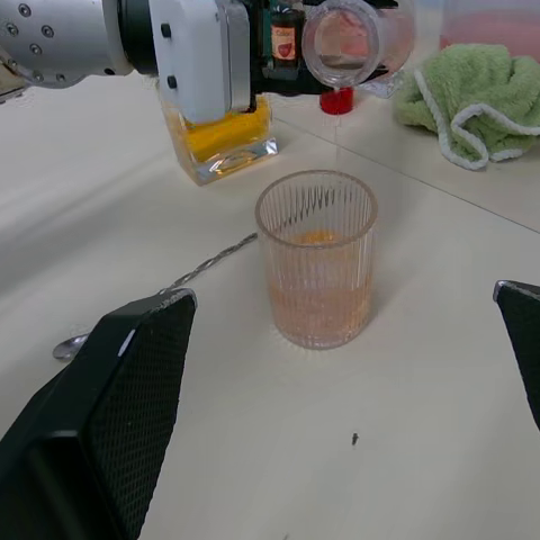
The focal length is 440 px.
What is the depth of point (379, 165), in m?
0.422
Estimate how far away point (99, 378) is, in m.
0.061
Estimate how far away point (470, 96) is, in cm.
41.0
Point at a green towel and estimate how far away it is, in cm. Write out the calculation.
Location: (483, 96)
Edge pixels: (456, 164), (527, 57)
Size in pixels = √((527 - 456)² + (164 - 57)²) = 128 px
True size ≈ 12.1 cm
Distance = focal length × true size / size in pixels = 440 × 12.1 / 128 = 41.6 cm
